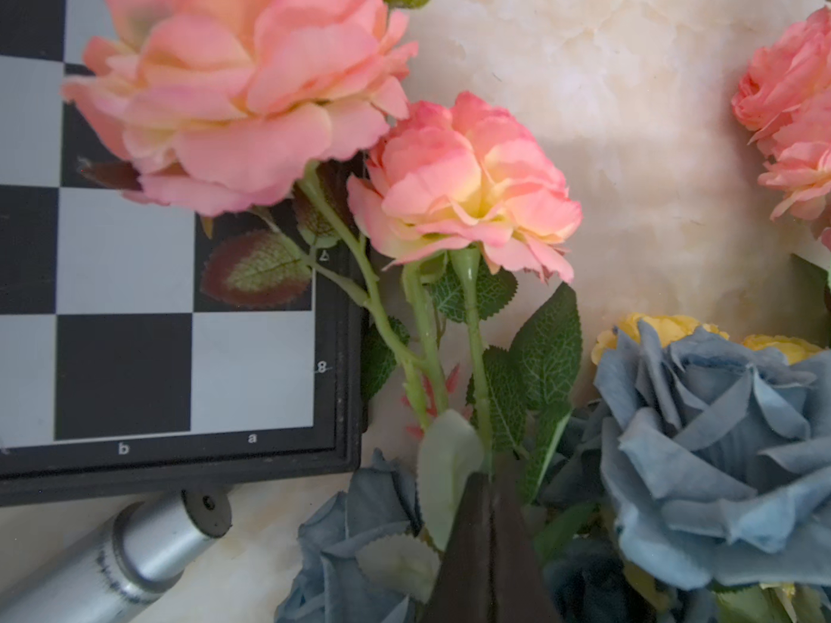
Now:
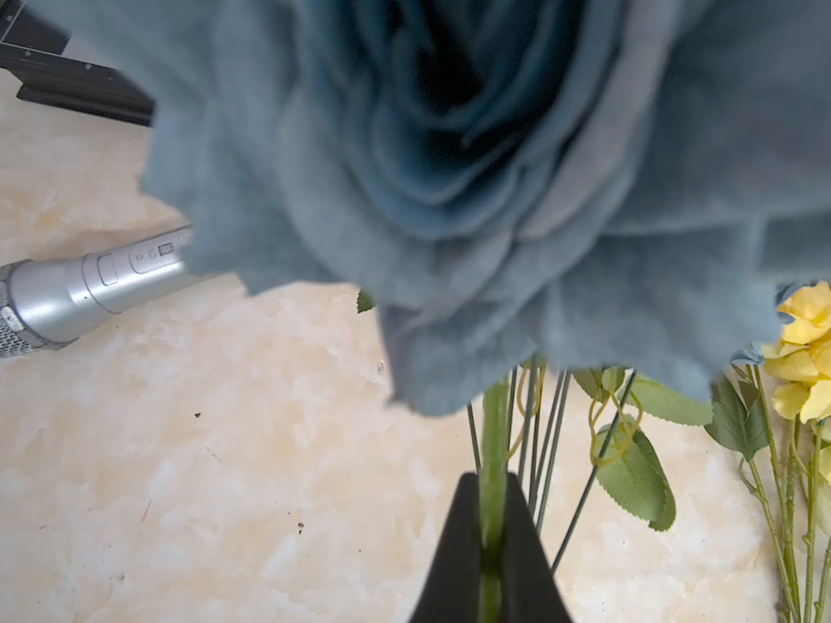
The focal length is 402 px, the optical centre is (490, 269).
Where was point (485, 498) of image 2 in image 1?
moved
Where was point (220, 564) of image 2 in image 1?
out of view
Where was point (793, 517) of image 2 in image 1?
out of view
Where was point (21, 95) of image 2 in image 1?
out of view
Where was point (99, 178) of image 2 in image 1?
out of view
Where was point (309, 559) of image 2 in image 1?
out of view
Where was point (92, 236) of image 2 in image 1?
out of view
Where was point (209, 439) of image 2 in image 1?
out of view
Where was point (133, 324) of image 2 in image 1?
out of view
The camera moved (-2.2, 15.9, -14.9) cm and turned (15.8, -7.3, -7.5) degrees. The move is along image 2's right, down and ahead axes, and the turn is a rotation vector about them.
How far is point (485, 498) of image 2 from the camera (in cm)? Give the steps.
Same point in image 1: it moved, so can't triangulate
Estimated depth ≈ 8.0 cm
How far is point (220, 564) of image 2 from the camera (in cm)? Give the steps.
Same point in image 1: out of view, so can't triangulate
Estimated depth ≈ 22.6 cm
